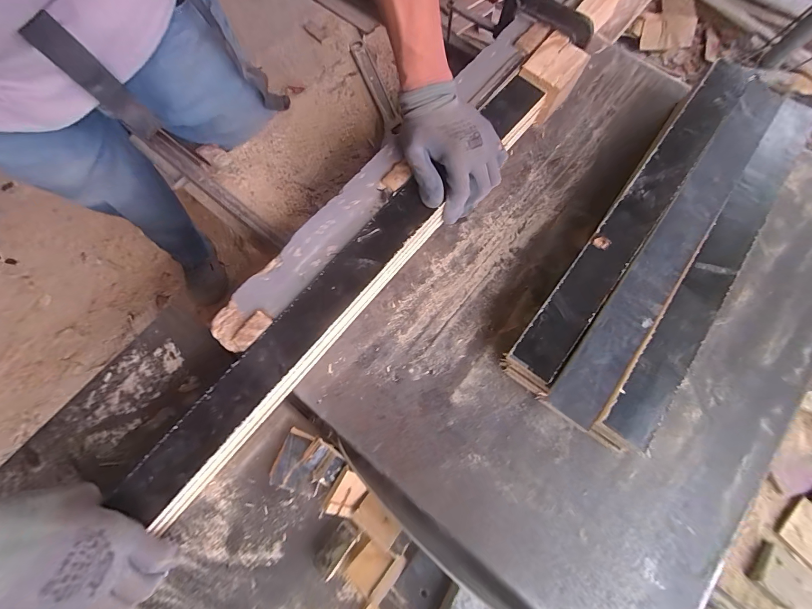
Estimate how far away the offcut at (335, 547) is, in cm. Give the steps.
Endpoints: (353, 524), (320, 572)
Physical span ≈ 5.9 cm
Span in the image = √((353 − 320)² + (572 − 524)²) = 58 px
Focal length ≈ 350 px
Distance from the camera = focal length × physical span ÷ span in the image = 350 × 5.9 ÷ 58 = 35.6 cm
